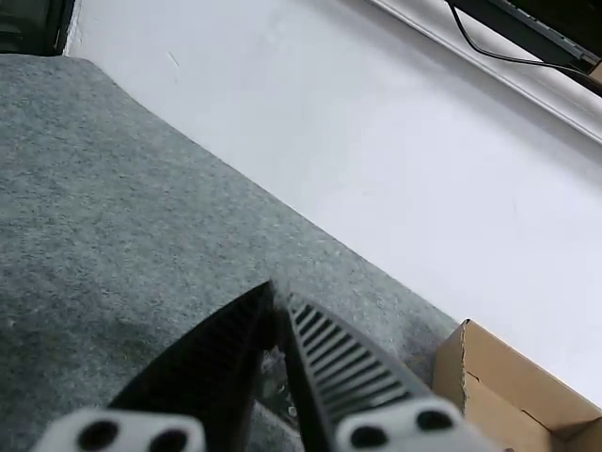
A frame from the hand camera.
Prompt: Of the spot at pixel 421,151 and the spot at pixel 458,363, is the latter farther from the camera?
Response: no

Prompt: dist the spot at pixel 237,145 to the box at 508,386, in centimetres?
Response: 39.2 cm

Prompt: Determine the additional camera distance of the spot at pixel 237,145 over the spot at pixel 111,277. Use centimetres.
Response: 20.9 cm

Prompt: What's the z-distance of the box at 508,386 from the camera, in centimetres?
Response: 41.6 cm

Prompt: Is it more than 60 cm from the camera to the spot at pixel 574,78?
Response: no

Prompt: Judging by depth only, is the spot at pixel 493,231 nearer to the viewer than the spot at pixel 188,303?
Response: no

